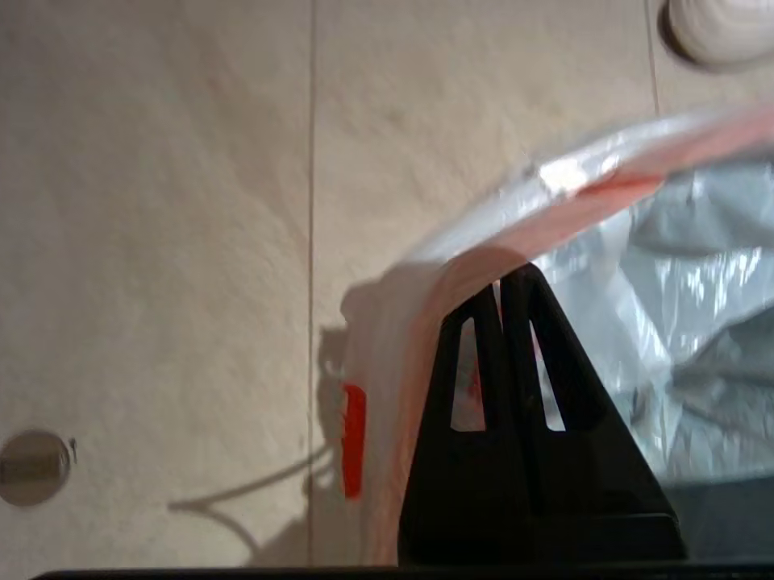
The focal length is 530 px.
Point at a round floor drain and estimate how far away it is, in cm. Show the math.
Position in the image: (31, 468)
Edges: (29, 506), (34, 429)
Apparent size = √((34 − 29)² + (506 − 429)²) = 77 px
True size ≈ 6.4 cm
Distance = focal length × true size / apparent size = 530 × 6.4 / 77 = 44.1 cm
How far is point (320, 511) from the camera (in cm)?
44.6
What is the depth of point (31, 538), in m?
0.443
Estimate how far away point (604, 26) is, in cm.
48.9
